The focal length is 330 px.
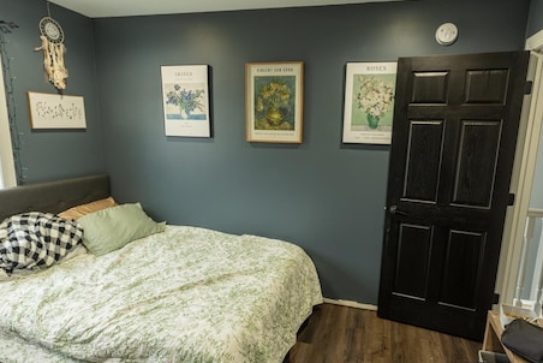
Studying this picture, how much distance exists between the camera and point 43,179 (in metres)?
2.88

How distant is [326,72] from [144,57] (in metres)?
1.70

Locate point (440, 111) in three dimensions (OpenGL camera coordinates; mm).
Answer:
(1196, 493, -2255)

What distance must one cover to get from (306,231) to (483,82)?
1745mm

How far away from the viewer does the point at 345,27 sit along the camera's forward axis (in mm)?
2597

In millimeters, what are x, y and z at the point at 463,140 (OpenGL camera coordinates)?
(1347, 289, -2217)

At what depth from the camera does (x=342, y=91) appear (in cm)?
265

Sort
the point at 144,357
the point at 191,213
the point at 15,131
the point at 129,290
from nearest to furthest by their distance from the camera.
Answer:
the point at 144,357, the point at 129,290, the point at 15,131, the point at 191,213

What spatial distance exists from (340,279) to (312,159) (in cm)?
109

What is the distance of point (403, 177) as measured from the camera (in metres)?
2.42

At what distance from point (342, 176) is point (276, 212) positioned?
2.24 feet

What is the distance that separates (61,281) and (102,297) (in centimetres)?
37

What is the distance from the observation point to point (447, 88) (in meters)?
2.22

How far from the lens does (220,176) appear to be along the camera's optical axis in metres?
3.12

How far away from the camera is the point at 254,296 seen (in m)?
1.90

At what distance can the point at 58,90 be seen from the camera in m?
2.98

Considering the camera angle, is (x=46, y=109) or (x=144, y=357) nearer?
(x=144, y=357)

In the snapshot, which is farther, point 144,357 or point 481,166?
point 481,166

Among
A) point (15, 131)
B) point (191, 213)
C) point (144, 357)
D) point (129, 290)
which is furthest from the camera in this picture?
point (191, 213)

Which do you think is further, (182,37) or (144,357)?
(182,37)

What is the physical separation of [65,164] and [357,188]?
8.38 ft

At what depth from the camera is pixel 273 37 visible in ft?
9.16

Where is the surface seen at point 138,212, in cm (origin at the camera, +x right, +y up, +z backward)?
(-118, -28, -307)
